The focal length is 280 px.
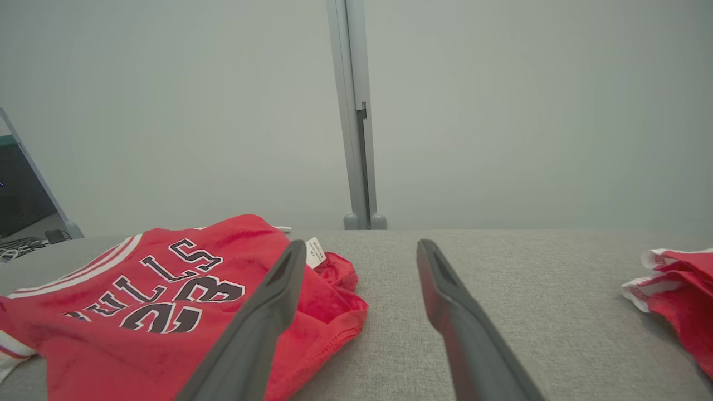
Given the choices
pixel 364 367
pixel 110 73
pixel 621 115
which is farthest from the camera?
pixel 110 73

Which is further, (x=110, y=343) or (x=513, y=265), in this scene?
(x=513, y=265)

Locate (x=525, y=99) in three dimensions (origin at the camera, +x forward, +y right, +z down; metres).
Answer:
(0.530, 0.334, -0.241)

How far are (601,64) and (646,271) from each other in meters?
0.44

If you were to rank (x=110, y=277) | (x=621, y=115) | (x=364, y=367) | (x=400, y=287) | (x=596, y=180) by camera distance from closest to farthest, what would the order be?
(x=364, y=367) → (x=400, y=287) → (x=110, y=277) → (x=621, y=115) → (x=596, y=180)

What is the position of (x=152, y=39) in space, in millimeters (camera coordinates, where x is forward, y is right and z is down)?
(584, -446, -404)

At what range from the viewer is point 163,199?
0.77m

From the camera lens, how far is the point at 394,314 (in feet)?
0.74

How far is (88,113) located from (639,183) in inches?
51.75

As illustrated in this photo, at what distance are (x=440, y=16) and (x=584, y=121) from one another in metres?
0.35

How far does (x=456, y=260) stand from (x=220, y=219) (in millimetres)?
686

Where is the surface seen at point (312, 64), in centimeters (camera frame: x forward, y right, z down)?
(56.7, -8.9, -32.9)

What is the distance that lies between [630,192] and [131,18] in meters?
1.14

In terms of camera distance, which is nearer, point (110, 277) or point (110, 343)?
point (110, 343)

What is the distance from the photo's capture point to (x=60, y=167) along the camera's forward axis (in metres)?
0.78

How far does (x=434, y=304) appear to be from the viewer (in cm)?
8.5

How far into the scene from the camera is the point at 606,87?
0.49 meters

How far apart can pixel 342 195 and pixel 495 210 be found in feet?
1.20

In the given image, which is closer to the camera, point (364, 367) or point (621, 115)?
point (364, 367)

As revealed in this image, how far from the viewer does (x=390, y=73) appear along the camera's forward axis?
1.812ft

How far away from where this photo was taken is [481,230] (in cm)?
36.2

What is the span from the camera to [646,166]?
21.14 inches

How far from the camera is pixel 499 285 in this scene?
0.25 m
